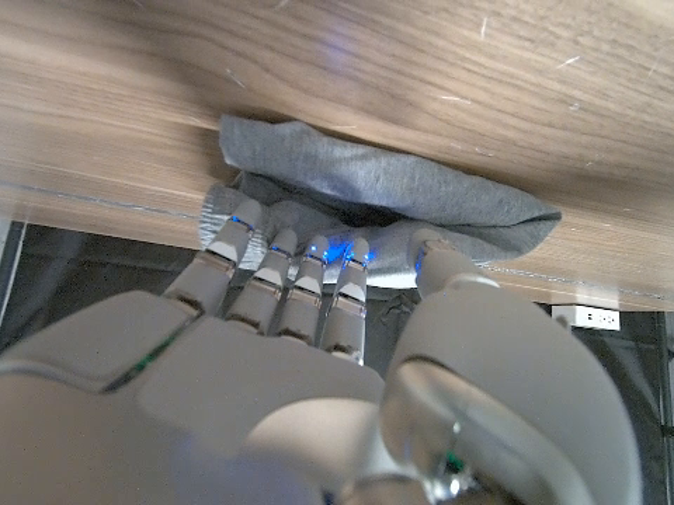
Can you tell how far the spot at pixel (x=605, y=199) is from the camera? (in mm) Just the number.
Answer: 252
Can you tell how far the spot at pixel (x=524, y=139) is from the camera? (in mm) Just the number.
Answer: 189
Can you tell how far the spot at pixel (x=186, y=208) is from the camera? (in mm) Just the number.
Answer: 366
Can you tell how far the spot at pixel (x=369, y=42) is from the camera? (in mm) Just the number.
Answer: 133
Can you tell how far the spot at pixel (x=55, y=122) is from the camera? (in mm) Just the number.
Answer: 207
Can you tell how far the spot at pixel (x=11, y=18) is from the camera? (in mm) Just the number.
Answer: 131
